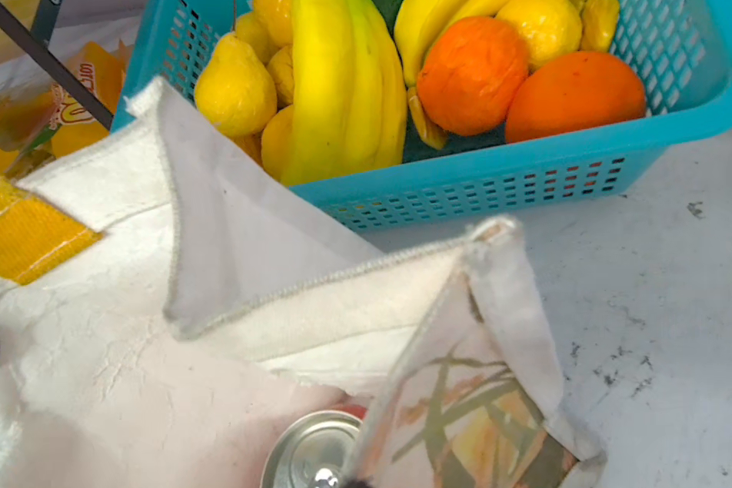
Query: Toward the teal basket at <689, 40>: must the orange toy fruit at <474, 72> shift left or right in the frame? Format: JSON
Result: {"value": "right"}
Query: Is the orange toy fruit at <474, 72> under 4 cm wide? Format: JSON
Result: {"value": false}
